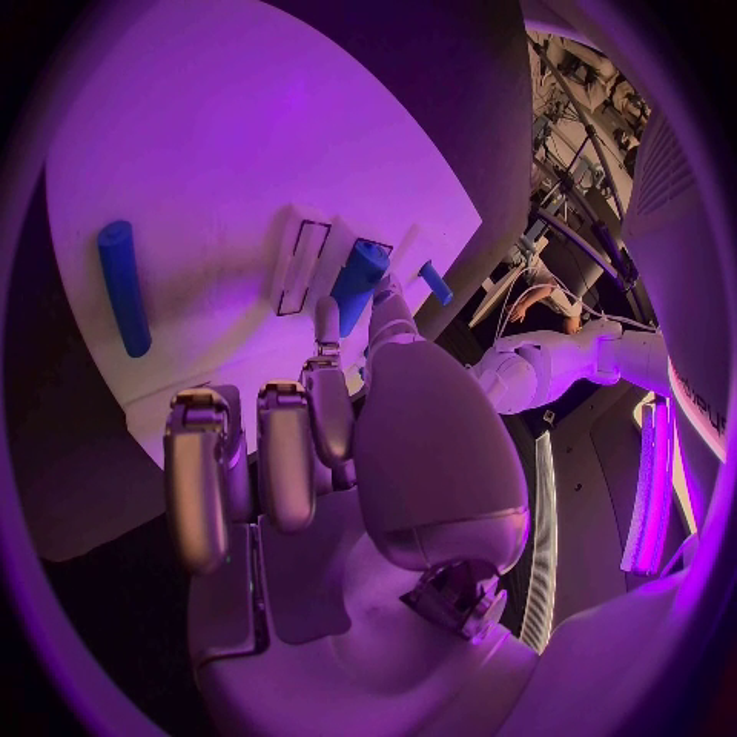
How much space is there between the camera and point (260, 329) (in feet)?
0.45

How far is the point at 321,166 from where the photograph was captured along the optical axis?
0.08 m

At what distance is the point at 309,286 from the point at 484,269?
20.45 inches

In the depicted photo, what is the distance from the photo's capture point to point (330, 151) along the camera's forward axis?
0.08 metres

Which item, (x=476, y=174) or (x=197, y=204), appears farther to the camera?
(x=476, y=174)

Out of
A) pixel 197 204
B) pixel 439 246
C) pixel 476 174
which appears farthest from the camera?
pixel 439 246

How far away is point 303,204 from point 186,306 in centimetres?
7.5

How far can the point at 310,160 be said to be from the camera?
0.08m

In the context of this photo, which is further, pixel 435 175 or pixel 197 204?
pixel 435 175

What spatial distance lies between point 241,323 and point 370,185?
0.353 ft

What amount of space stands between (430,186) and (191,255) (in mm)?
167

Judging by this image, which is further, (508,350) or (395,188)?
(508,350)

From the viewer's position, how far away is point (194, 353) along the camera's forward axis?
107 millimetres

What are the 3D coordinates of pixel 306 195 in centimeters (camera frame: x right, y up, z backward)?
(-2.9, 7.0, -9.0)

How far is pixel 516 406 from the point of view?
0.943 feet

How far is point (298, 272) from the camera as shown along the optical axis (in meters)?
0.11

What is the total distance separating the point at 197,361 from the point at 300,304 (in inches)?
3.07

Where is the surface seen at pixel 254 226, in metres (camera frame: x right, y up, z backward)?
(-0.053, 0.055, -0.084)

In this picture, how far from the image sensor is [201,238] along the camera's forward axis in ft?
0.23

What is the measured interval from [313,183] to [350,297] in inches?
2.45

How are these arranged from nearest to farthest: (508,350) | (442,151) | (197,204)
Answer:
(197,204) < (442,151) < (508,350)

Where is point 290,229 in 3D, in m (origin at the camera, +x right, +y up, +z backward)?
(-0.036, 0.056, -0.093)

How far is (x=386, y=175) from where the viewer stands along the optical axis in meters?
0.11
